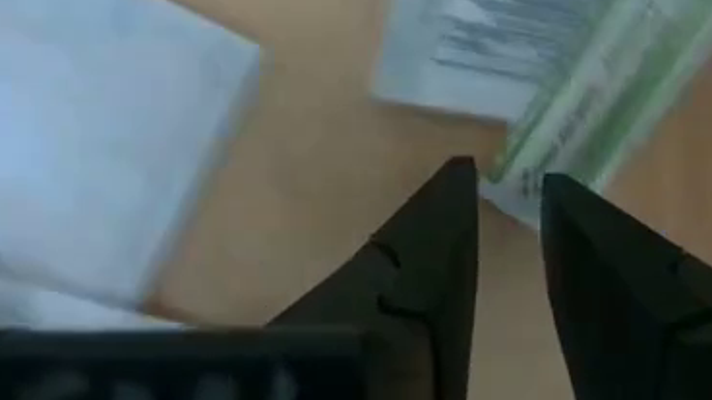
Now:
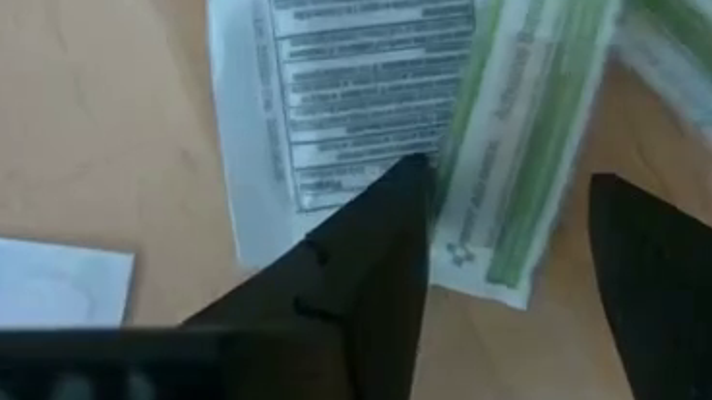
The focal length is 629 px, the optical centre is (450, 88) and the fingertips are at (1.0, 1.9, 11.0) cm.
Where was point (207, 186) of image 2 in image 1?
[355, 4]
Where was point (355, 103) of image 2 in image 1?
out of view
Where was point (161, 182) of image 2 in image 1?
out of view
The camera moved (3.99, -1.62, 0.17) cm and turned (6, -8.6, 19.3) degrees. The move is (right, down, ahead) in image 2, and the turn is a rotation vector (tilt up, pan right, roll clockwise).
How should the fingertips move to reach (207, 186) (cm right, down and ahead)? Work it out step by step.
In image 1: (355, 4)
Lens distortion: small
Without the rotation = (355, 4) rotated by (-6, 8.6, -19.3) degrees = (438, 90)
Parallax in x = 438 − 207 = 231 px
Pixels from centre = 438 − 450 = -12 px
Depth = (focal length × move right − pixels from centre × move ahead) ÷ parallax = (629 × 3.99 − (-12) × 0.17) ÷ 231 = (2509.71 − (-2.04)) ÷ 231 = 2511.75 ÷ 231 = 10.9 cm
Right of the camera = (x − centre x) × depth ÷ focal length = (207 − 450) × 10.9 ÷ 629 = -4.2 cm
Down from the camera = (y − centre y) × depth ÷ focal length = (186 − 88) × 10.9 ÷ 629 = 1.7 cm
Offset = (right, down, depth) − fingertips = (-4.2, 1.7, 10.9) − (1.0, 1.9, 11.0) = (-5.2, -0.2, -0.1) cm
Between the fingers? no
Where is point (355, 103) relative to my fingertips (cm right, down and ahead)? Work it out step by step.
In image 1: out of view, so can't triangulate
Depth ≈ 11.0 cm
Right of the camera = (x − centre x) × depth ÷ focal length = (355 − 450) × 11.0 ÷ 629 = -1.7 cm
Down from the camera = (y − centre y) × depth ÷ focal length = (103 − 88) × 11.0 ÷ 629 = 0.3 cm
Offset = (right, down, depth) − fingertips = (-1.7, 0.3, 11.0) − (1.0, 1.9, 11.0) = (-2.7, -1.6, 0.0) cm
Between the fingers? maybe
